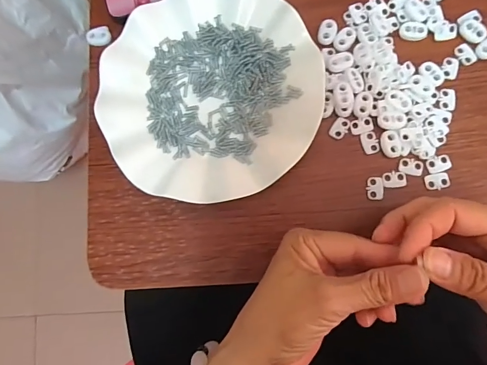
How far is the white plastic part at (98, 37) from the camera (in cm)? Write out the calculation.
Endpoints: (85, 36), (111, 36)
True size ≈ 2.4 cm
Apparent size = 111 - 85 = 26 px
Focal length ≈ 360 px
Distance = focal length · true size / apparent size = 360 · 2.4 / 26 = 33.2 cm
